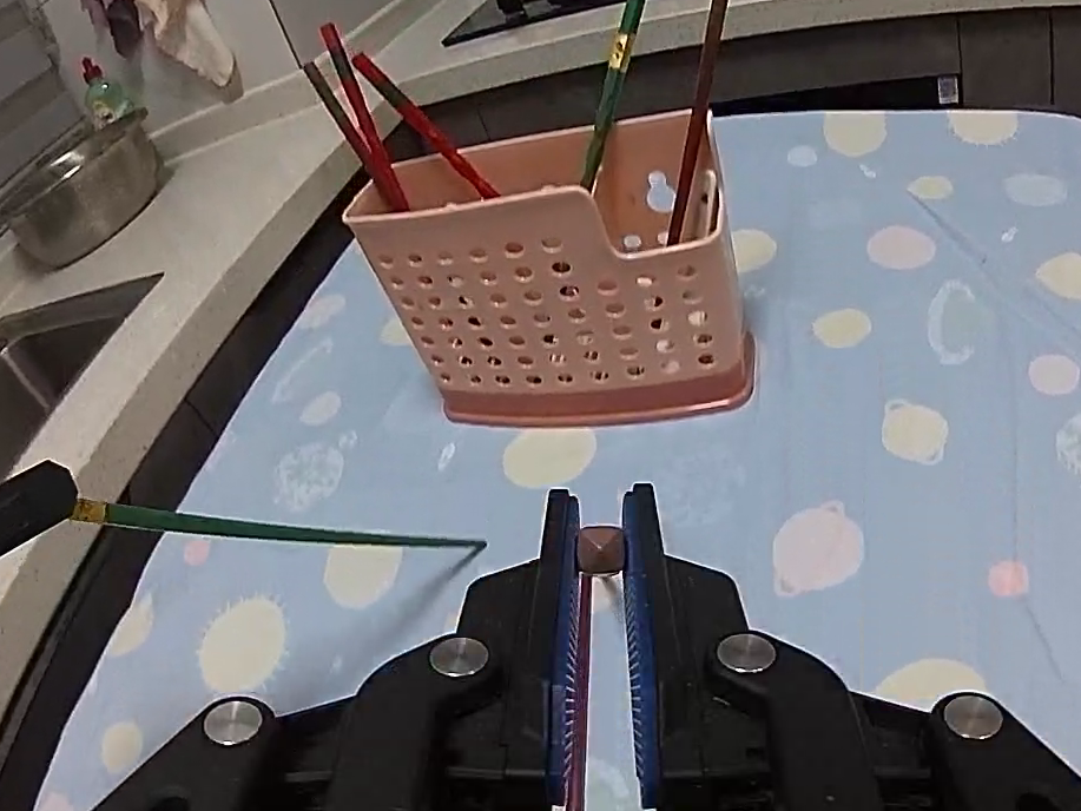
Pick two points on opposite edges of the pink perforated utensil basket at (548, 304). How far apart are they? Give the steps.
Actual size ≈ 15.8 cm
Opposite edges: (523, 138), (574, 425)
Size in pixels = √((574 − 523)² + (425 − 138)²) = 291 px
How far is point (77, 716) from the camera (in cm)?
31.4
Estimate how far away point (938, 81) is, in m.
0.757
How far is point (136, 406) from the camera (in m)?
0.462
